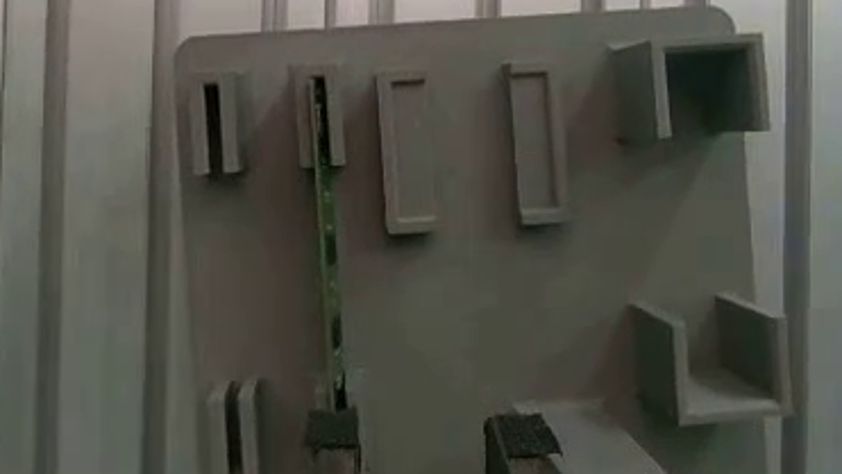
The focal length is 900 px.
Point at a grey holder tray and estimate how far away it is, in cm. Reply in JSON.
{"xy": [543, 175], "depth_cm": 32.0}
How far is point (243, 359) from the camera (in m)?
0.323
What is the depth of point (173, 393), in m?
0.328
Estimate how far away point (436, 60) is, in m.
0.327
